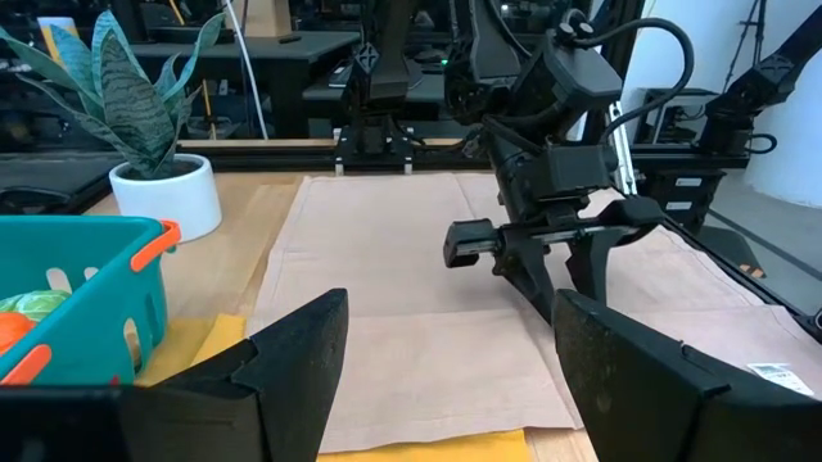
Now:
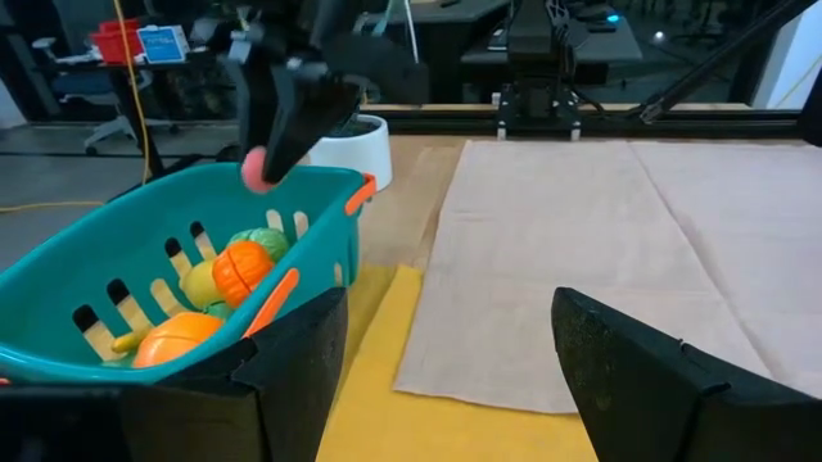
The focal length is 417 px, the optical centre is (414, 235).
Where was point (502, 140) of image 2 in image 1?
[340, 175]
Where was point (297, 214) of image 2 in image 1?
[88, 271]
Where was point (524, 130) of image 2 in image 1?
[360, 165]
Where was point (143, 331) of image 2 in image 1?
out of view
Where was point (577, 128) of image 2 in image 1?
[409, 163]
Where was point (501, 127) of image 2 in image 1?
[338, 163]
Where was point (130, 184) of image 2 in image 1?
out of view
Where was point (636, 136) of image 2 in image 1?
[461, 169]
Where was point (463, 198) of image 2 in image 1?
[296, 236]
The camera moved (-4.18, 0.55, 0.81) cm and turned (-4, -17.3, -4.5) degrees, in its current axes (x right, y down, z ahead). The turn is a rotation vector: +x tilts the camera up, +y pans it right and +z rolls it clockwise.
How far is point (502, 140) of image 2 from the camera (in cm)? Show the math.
Match in image 1: (340, 175)
Lens distortion: small
With the camera's turn undone = (340, 175) rotated by (4, 17.3, 4.5) degrees = (473, 144)
Shift in x = 473 − 502 = -29 px
Pixels from centre = 473 − 414 = 59 px
Depth = (focal length × move right − pixels from centre × move ahead) / shift = (417 × (-4.18) − 59 × 0.81) / (-29) = (-1743.06 − 47.79) / (-29) = -1790.85 / (-29) = 61.8 cm
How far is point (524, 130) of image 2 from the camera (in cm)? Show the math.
Match in image 1: (360, 165)
Lens distortion: small
With the camera's turn undone = (360, 165) rotated by (4, 17.3, 4.5) degrees = (494, 135)
Shift in x = 494 − 524 = -30 px
Pixels from centre = 494 − 414 = 80 px
Depth = (focal length × move right − pixels from centre × move ahead) / shift = (417 × (-4.18) − 80 × 0.81) / (-30) = (-1743.06 − 64.8) / (-30) = -1807.86 / (-30) = 60.3 cm
